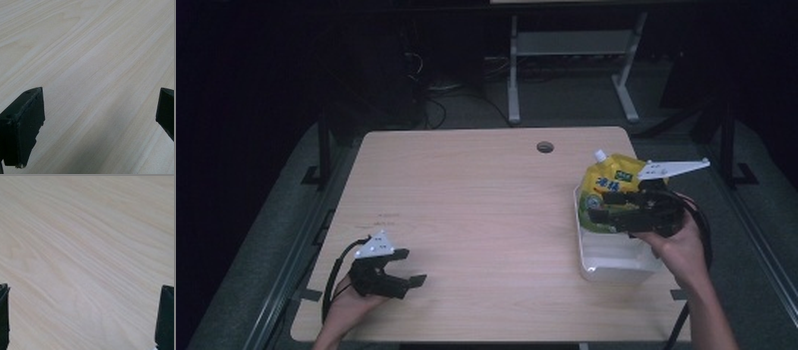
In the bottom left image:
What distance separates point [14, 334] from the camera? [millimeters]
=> Point [14, 334] appears at a camera distance of 304 mm.
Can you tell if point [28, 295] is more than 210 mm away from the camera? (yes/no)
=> yes
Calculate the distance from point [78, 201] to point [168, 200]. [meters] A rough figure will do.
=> A straight line from point [78, 201] to point [168, 200] would be 0.13 m long.
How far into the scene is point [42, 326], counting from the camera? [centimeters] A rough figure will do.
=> In this image, the depth of point [42, 326] is roughly 31 cm.
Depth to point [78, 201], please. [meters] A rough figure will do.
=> Point [78, 201] lies at roughly 0.45 m from the camera.
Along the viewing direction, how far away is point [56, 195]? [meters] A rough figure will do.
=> The z-distance from the camera to point [56, 195] is 0.47 m.
